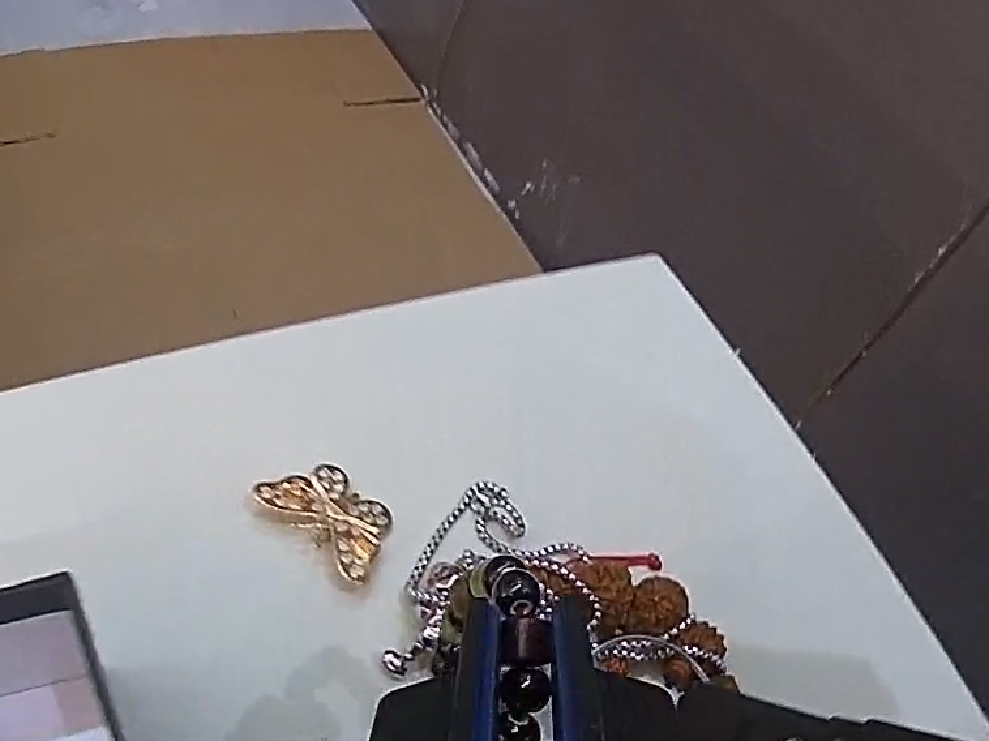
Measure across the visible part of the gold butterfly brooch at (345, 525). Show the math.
True size ≈ 3.5 cm
Edges: (287, 476), (378, 553)
Apparent size = √((378 − 287)² + (553 − 476)²) = 119 px
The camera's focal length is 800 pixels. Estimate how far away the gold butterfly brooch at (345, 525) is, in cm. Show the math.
Depth = focal length × true size ÷ apparent size = 800 × 3.5 ÷ 119 = 23.5 cm
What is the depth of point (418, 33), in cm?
116.9
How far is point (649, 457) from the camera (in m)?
0.285
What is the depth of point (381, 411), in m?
0.261
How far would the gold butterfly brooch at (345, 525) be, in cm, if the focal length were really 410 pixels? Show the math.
Depth = focal length × true size ÷ apparent size = 410 × 3.5 ÷ 119 = 12.1 cm
